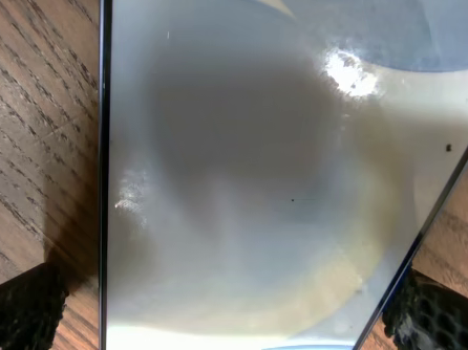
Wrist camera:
Operator: Robot, how far are your fingertips from the phone? A rough figure will do. Tell me briefly.
Robot: Roughly 0.06 m.
